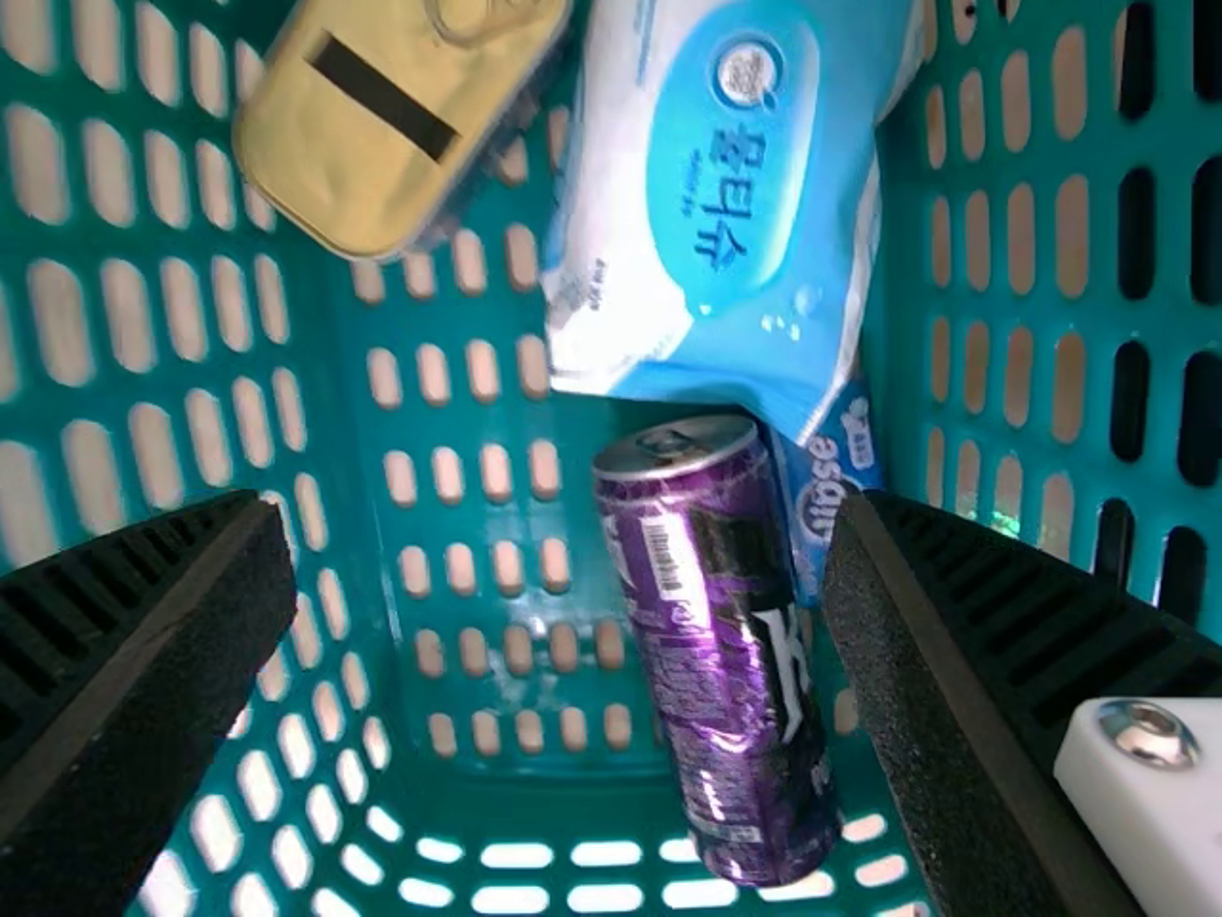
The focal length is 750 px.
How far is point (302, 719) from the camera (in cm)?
23.2
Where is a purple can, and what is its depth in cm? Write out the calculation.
Position in the image: (716, 650)
Edges: (646, 673), (800, 634)
Apparent span = √((800 − 646)² + (673 − 634)²) = 159 px
Real span ≈ 5.0 cm
Distance = focal length × real span ÷ apparent span = 750 × 5.0 ÷ 159 = 23.6 cm
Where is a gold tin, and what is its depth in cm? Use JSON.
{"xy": [400, 115], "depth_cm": 19.2}
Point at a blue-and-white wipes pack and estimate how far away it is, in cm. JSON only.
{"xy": [736, 191], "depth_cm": 19.9}
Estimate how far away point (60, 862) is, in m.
0.066
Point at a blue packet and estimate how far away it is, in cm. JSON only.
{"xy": [829, 476], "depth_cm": 24.2}
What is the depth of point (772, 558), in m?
0.225
